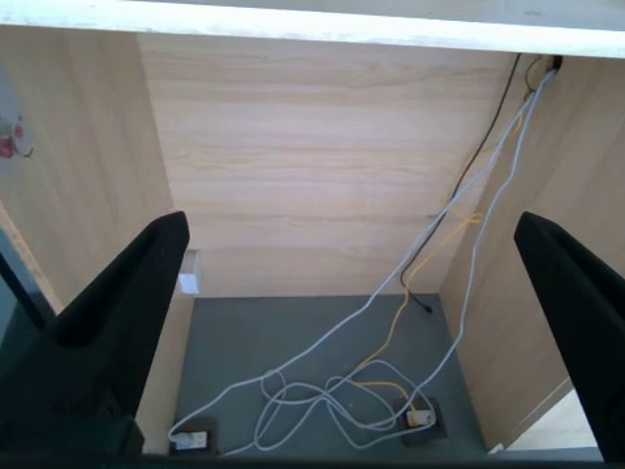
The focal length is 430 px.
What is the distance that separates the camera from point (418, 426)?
1060 millimetres

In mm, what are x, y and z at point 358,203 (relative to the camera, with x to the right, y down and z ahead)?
(112, -68, 1051)

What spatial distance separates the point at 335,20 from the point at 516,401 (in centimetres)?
92.6

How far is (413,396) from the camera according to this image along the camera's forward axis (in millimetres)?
1099

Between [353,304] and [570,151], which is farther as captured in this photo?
[353,304]

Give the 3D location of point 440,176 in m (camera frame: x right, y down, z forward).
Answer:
(0.296, -0.130, 1.009)

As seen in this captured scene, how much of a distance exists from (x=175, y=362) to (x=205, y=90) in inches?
25.19

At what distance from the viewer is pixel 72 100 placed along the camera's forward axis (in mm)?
522

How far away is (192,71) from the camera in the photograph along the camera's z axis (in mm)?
797

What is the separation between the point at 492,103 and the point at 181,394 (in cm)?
97.6

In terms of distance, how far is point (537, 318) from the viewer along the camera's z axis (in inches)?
33.89

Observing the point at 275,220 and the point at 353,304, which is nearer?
the point at 275,220

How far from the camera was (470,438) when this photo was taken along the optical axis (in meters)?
1.054

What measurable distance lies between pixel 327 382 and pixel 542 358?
1.690 feet

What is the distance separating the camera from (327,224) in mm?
1090

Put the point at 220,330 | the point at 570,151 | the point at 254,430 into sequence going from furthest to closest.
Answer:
the point at 220,330 → the point at 254,430 → the point at 570,151

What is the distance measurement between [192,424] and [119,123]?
0.729 m

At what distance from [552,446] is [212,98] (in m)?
1.027

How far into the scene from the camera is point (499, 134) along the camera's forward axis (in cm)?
93.3

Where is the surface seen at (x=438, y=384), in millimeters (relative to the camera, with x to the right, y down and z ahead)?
(331, 398, 1136)

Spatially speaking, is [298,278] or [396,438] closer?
[396,438]

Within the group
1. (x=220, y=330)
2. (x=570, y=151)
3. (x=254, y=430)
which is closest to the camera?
(x=570, y=151)

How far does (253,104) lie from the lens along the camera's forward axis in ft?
2.801
